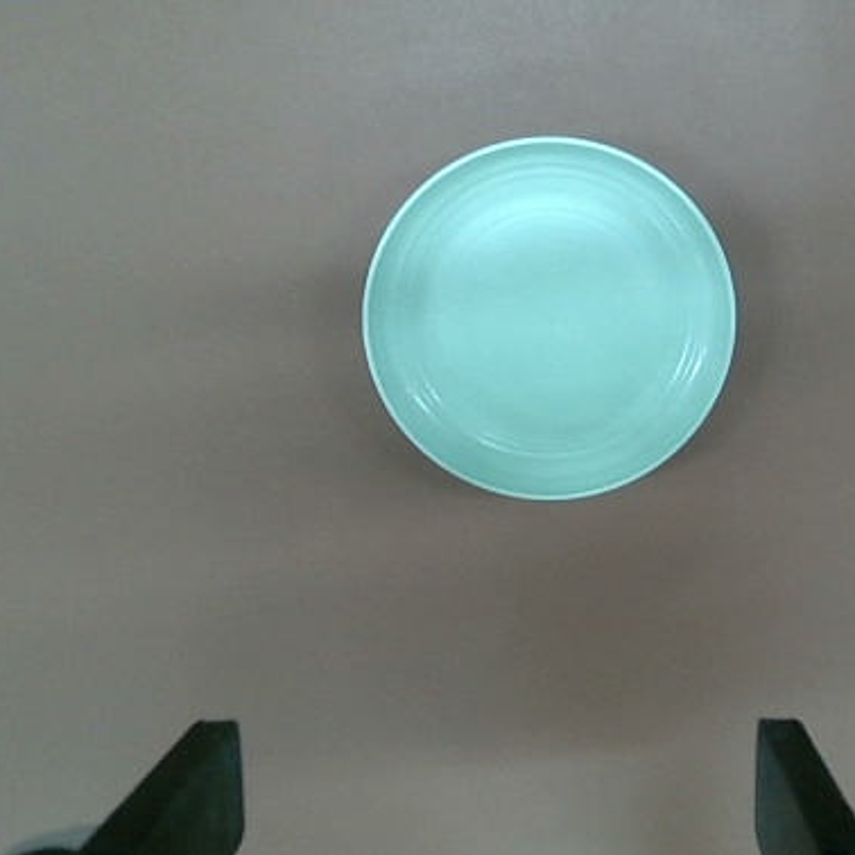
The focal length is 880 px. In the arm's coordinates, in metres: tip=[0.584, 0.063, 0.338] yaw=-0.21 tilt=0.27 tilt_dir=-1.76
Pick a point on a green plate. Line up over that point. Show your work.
Green plate: pixel (553, 297)
Going straight down, the gripper lands at: (531, 303)
Gap right in the image ≈ 0.013 m
Gap up in the image ≈ 0.004 m
Image right, in the arm's axes = (cos(yaw), sin(yaw)) = (cos(-0.21), sin(-0.21)) = (0.978, -0.208)
Image up, in the arm's axes = (-sin(yaw), cos(yaw)) = (0.208, 0.978)
Move = gap right · image right + gap up · image up = 0.013 · (0.978, -0.208) + 0.004 · (0.208, 0.978) = (0.014, 0.001) m
Goal = tip + move = (0.584, 0.063) + (0.014, 0.001) = (0.598, 0.064) m
Distance to move = √(0.014² + 0.001²) = 0.014 m
Lined up before moving (within 0.02 m)? 0.014 < 0.02, so yes
